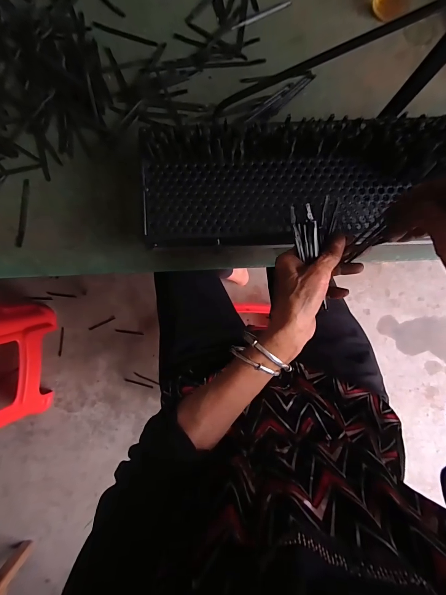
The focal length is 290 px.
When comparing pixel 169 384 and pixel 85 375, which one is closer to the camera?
pixel 169 384

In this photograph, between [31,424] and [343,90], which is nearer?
[343,90]

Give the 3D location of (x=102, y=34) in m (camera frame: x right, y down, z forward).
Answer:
(-0.185, -0.404, 0.445)

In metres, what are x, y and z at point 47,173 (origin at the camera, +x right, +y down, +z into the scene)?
(-0.274, -0.193, 0.450)

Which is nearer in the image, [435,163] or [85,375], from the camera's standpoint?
[435,163]

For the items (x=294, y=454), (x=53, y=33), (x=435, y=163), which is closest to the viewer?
(x=294, y=454)

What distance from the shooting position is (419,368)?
1037mm

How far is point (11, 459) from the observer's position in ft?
3.44

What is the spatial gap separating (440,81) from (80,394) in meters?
1.24

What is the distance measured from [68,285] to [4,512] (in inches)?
35.14

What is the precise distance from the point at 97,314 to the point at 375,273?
1.01 meters

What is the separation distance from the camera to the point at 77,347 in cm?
103.2

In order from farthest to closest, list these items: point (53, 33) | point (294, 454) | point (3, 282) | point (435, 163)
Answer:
point (3, 282), point (53, 33), point (435, 163), point (294, 454)

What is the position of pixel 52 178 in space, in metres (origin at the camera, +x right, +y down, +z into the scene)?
(-0.266, -0.185, 0.449)

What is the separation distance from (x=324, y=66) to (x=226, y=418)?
20.50 inches

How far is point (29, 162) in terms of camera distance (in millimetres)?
451

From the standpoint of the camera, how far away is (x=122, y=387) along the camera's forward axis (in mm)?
1036

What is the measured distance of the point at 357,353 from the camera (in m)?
0.47

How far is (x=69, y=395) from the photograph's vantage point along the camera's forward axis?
103.4 centimetres

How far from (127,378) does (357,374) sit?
2.702 ft

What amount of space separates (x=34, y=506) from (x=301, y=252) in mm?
1336

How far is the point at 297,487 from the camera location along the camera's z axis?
0.800 feet

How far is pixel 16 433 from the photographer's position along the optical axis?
3.448 ft
